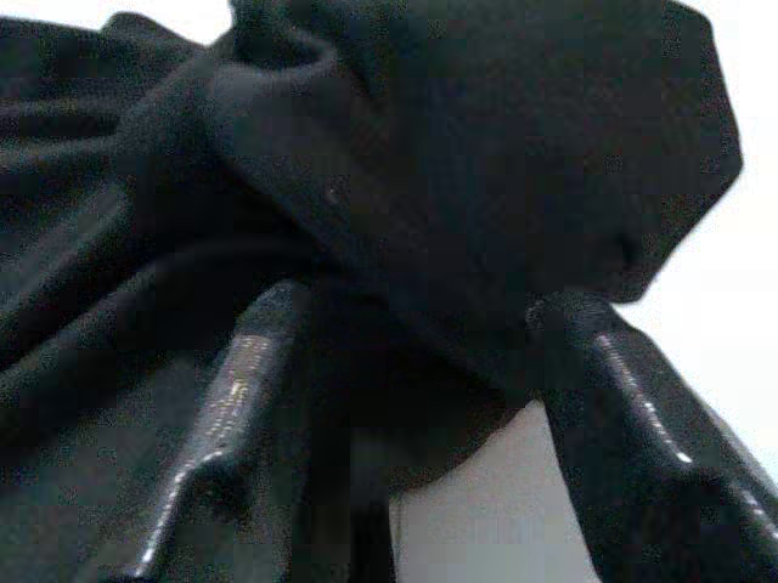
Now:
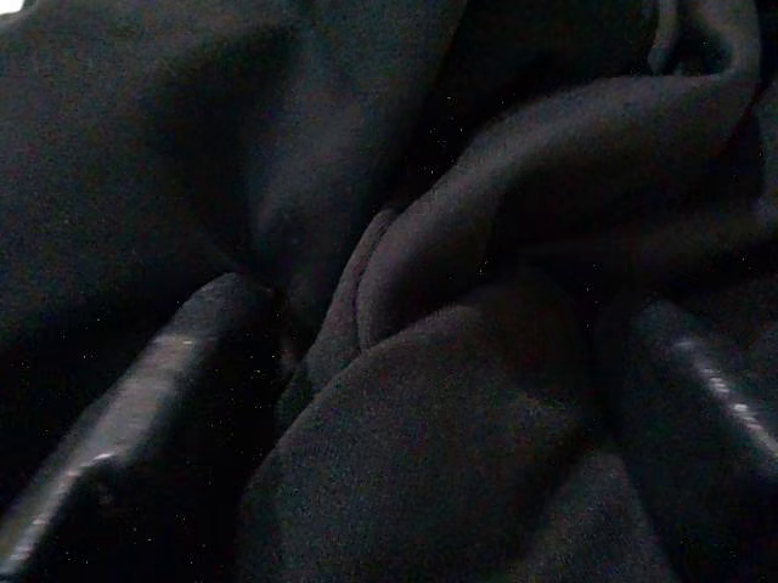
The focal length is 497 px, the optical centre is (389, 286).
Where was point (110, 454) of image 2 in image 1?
out of view
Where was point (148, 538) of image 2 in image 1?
on the gripper
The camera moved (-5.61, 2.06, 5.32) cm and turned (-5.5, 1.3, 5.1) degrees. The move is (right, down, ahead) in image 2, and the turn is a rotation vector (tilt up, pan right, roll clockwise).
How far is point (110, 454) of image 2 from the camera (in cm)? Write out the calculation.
Match in image 1: out of view, so can't triangulate
Depth ≈ 5.4 cm
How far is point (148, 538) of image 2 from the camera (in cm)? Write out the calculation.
Match in image 1: it moves with the camera, so can't triangulate
Depth ≈ 5.7 cm
